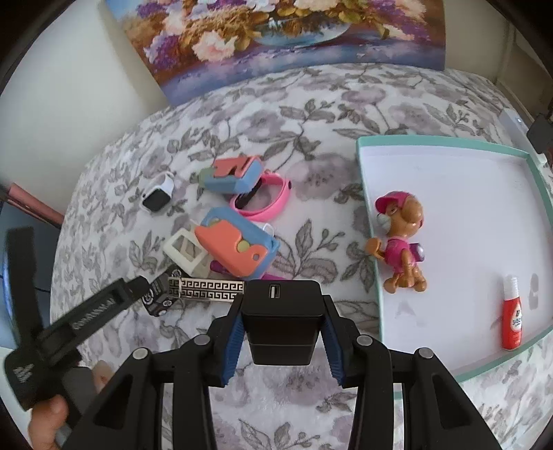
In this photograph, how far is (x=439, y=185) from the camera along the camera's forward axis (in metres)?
0.173

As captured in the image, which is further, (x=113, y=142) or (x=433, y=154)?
(x=113, y=142)

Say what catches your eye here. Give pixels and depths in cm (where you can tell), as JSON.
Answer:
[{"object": "black charger block", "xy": [281, 320], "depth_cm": 9.7}, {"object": "teal-rimmed white tray", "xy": [370, 215], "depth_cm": 15.7}, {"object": "red glue tube", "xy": [512, 313]}, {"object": "pink-and-brown toy pup", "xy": [401, 242], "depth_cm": 13.6}, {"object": "flower painting", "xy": [277, 38]}]

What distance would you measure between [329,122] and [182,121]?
28.3cm

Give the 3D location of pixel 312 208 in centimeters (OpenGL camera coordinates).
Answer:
(3.1, 3.5, -20.6)

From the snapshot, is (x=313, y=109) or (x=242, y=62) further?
(x=242, y=62)

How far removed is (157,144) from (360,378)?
450 millimetres

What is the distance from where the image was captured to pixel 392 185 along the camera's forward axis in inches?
7.39

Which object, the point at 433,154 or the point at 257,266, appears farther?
the point at 433,154

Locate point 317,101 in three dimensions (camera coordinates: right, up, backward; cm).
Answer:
(5.4, 20.4, -25.2)

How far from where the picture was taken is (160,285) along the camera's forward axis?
19.8cm

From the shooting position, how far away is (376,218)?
0.155 metres

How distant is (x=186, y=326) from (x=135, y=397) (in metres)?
0.177

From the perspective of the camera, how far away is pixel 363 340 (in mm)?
74

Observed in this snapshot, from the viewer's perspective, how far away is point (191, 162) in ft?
0.904

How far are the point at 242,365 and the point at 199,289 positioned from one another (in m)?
0.084

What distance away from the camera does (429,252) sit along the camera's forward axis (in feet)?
0.526

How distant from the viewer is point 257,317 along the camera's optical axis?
0.096m
